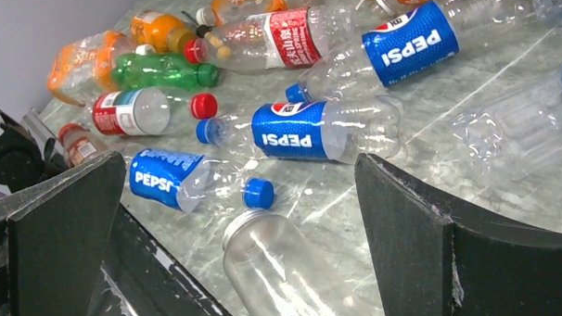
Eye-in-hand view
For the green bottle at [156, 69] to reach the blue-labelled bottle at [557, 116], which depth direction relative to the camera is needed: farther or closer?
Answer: Closer
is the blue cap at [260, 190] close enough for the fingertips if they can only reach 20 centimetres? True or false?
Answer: False
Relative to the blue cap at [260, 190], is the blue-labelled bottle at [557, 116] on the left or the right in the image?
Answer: Right
